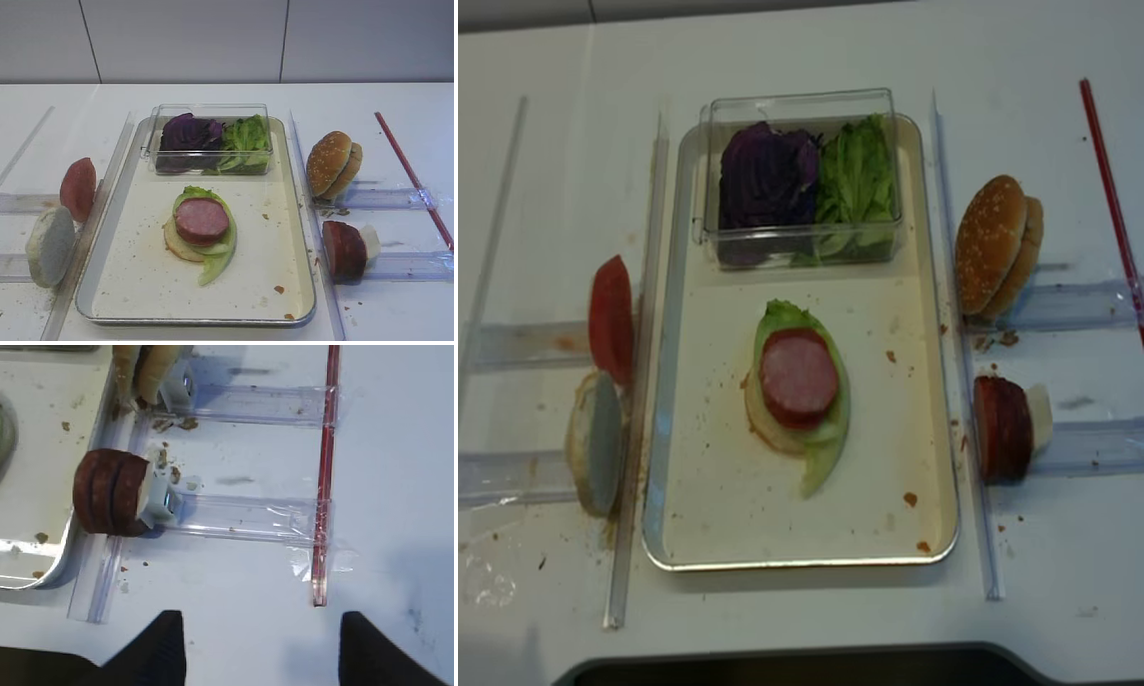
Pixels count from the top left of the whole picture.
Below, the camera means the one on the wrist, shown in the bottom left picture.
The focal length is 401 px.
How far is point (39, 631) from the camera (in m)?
0.309
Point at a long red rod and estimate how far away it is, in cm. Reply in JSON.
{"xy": [324, 469], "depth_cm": 33.9}
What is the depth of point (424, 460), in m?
0.335
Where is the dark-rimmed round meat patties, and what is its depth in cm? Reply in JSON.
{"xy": [110, 503], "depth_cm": 27.7}
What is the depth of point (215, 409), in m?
0.363
